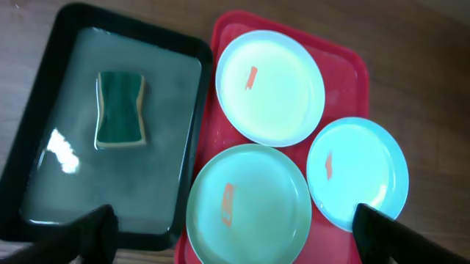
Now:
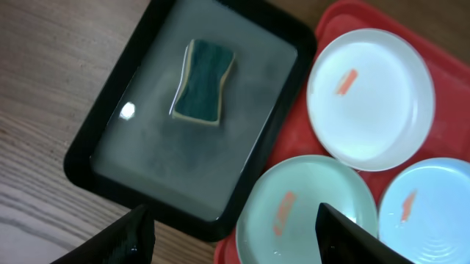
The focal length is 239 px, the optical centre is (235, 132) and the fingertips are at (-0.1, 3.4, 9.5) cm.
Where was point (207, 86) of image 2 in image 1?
[123, 110]
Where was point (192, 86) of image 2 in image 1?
[109, 115]
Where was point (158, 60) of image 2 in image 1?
[71, 99]
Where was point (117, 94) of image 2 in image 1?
[35, 141]
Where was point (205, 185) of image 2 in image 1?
[149, 201]
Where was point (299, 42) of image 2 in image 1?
[198, 54]
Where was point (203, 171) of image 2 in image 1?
[143, 189]
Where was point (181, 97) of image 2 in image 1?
[102, 127]
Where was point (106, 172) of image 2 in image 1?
[42, 219]
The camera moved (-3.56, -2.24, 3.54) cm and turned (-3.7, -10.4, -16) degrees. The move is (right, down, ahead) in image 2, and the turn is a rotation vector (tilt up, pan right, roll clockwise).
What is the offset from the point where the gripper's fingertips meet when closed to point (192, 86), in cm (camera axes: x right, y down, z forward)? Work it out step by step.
Same point in image 1: (109, 115)
Lens distortion: small
With the camera's turn undone = (109, 115) rotated by (3.7, 10.4, 16) degrees = (169, 75)
Shift in x = 169 − 192 = -23 px
Pixels from centre = 169 − 235 = -66 px
Depth = (focal length × move right − pixels from centre × move ahead) / shift = (239 × (-3.56) − (-66) × 3.54) / (-23) = (-850.84 − (-233.64)) / (-23) = -617.2 / (-23) = 26.8 cm
Right of the camera = (x − centre x) × depth / focal length = (192 − 235) × 26.8 / 239 = -4.8 cm
Down from the camera = (y − centre y) × depth / focal length = (86 − 132) × 26.8 / 239 = -5.2 cm
Offset = (right, down, depth) − fingertips = (-4.8, -5.2, 26.8) − (-0.1, 3.4, 9.5) = (-4.7, -8.6, 17.3) cm
Would the fingertips close on that exact spot? no
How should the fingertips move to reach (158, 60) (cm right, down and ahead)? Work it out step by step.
Same point in image 1: (71, 99)
Lens distortion: small, but the point shifts too little to triangulate reliably
Depth ≈ 28.4 cm
Right of the camera ≈ -9.2 cm
Down from the camera ≈ -8.7 cm
Offset = (right, down, depth) − fingertips = (-9.2, -8.7, 28.4) − (-0.1, 3.4, 9.5) = (-9.1, -12.1, 18.9) cm
Would the fingertips close on that exact spot? no
